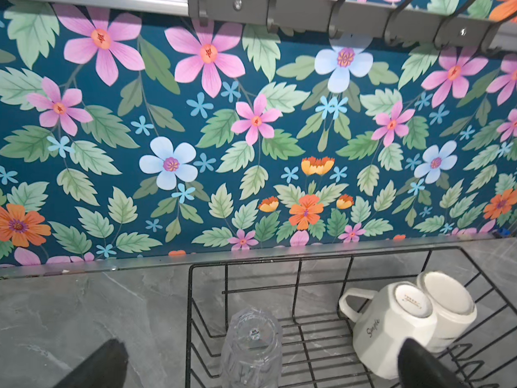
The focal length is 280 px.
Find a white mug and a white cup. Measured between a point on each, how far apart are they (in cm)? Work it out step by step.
White mug: at (398, 316), depth ≈ 33.3 cm
White cup: at (450, 298), depth ≈ 39.8 cm
Difference across the image ≈ 10.6 cm
Depth difference = 39.8 - 33.3 = 6.5 cm
Distance = √(difference across the image² + depth difference²) = √(10.6² + 6.5²) = 12.4 cm
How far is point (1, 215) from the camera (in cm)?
42.2
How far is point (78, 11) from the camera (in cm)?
30.2
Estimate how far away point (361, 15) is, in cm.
32.2
